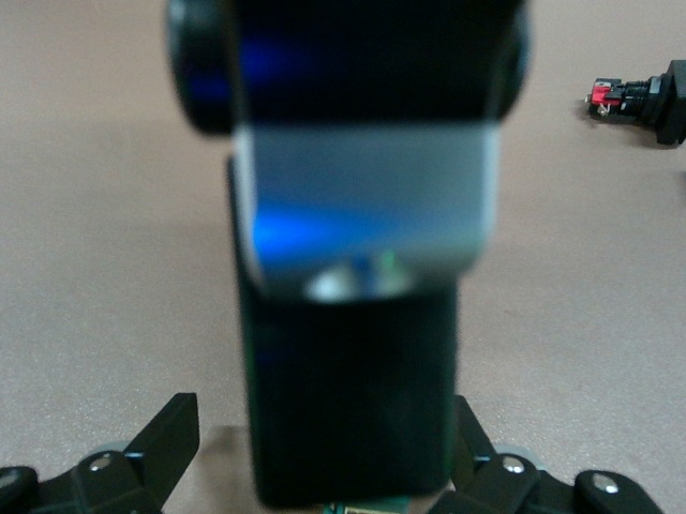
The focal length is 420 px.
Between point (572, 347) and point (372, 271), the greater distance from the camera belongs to point (572, 347).
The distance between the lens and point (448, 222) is 7.6cm.
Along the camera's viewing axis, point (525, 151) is 26.3cm out.
